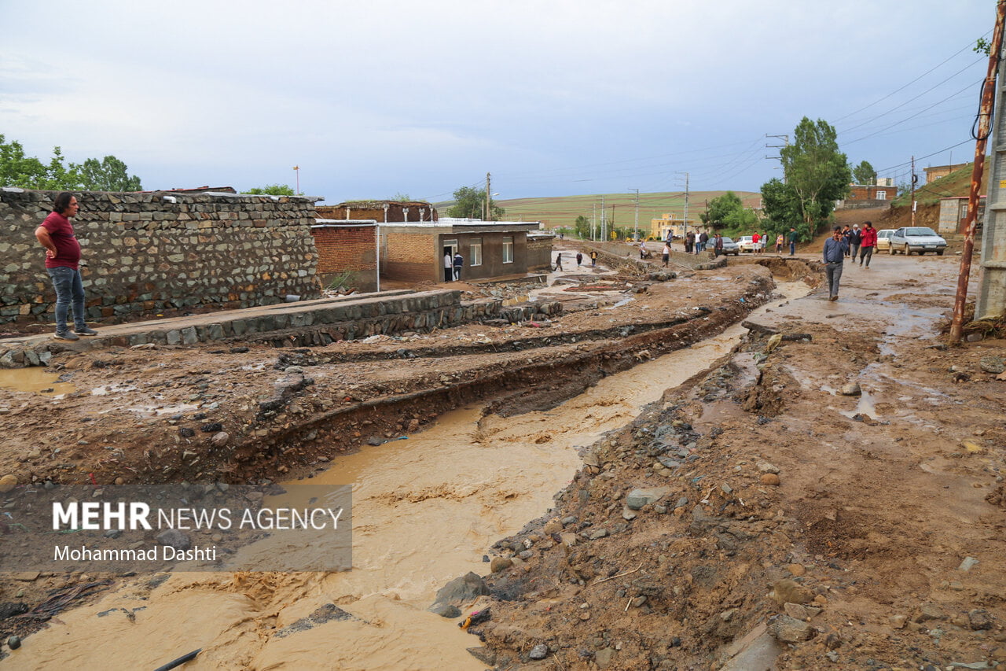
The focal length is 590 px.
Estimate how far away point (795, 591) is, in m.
3.268
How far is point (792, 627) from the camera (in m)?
2.961
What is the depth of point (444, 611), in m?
4.133
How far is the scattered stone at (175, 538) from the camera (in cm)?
490.2
